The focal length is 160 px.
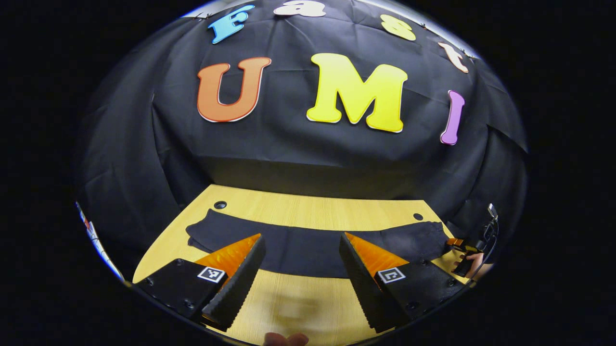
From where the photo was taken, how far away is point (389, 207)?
593 millimetres

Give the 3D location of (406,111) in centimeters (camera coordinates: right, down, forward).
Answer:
(37.3, -27.2, 44.3)

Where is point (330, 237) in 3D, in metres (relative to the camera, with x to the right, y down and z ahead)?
(0.071, 0.215, 0.432)

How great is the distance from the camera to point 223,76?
0.388 metres

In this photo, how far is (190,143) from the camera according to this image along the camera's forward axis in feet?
1.618

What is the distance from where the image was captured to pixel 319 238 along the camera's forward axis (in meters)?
0.425

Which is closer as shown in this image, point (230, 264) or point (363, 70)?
point (230, 264)

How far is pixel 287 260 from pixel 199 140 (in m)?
0.575

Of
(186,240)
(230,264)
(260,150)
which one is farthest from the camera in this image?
(260,150)

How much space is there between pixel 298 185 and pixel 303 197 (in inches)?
2.56

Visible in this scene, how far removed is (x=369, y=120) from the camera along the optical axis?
46.5 cm

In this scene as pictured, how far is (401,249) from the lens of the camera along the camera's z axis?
359mm

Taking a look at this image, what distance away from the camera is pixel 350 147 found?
50.7cm

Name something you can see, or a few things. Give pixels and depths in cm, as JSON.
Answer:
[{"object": "wooden table", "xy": [288, 202], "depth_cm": 59.1}]

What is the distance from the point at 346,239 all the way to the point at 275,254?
0.973 ft

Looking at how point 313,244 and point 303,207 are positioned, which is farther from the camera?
point 303,207

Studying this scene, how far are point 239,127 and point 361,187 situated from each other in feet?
1.781

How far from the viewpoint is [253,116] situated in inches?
18.27
